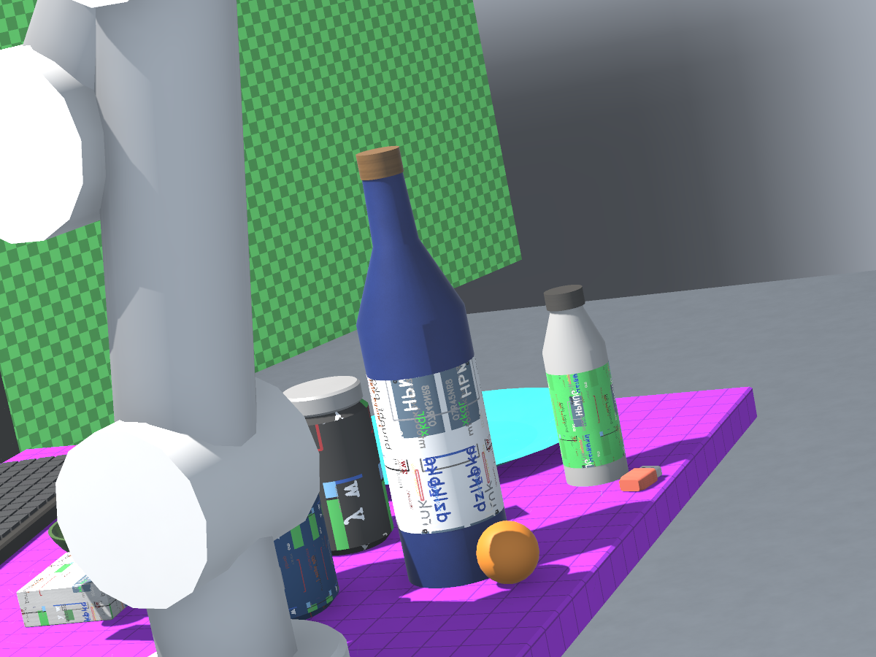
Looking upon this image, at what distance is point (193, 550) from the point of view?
121.3 centimetres

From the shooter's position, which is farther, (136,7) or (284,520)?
(284,520)

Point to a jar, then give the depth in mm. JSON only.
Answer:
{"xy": [345, 463], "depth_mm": 1572}

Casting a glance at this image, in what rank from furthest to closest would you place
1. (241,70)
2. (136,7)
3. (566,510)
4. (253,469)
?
(241,70) → (566,510) → (253,469) → (136,7)

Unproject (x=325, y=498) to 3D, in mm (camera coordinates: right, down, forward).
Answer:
(-83, 125, 1577)

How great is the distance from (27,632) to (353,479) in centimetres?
26.2

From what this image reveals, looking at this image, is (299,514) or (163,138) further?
(299,514)

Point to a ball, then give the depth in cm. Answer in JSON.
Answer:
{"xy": [507, 552], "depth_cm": 143.0}

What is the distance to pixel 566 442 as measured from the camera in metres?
1.641

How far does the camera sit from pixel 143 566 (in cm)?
123.6

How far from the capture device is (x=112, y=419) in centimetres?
600.8

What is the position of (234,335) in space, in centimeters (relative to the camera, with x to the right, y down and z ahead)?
(-11.7, 0.4, 122.6)

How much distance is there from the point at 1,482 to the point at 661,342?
396.8cm

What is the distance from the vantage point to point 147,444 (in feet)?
3.967

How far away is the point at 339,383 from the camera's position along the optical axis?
5.217 ft

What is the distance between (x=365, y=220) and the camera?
682.4cm

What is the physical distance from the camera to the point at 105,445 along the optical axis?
4.019 ft

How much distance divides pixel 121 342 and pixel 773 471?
336.1 centimetres

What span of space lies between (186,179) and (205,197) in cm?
1.6
